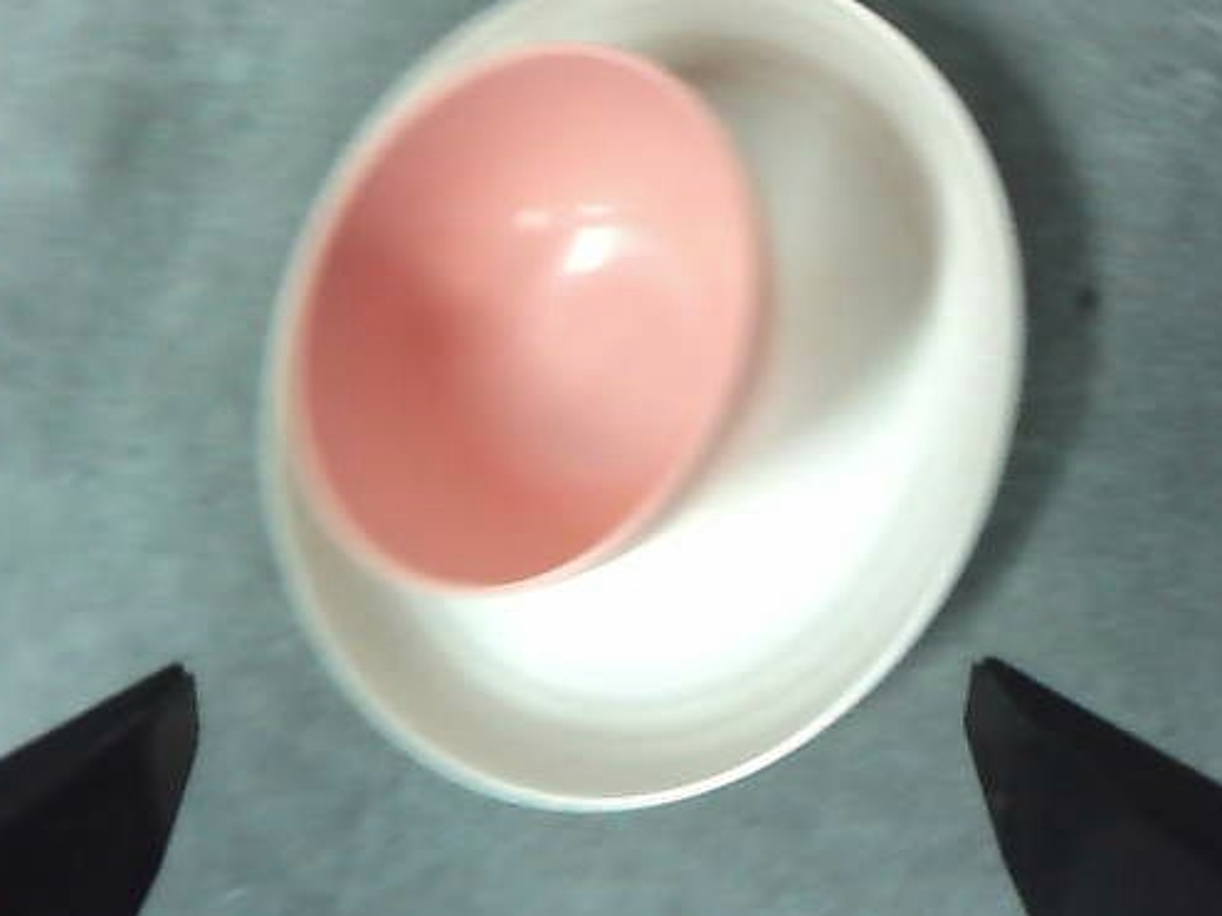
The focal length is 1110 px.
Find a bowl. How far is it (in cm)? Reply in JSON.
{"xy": [527, 314], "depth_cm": 29.6}
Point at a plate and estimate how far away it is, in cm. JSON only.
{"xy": [897, 411], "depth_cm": 24.7}
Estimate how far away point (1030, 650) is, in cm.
23.0
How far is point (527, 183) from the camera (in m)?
0.280
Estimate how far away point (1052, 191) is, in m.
0.240
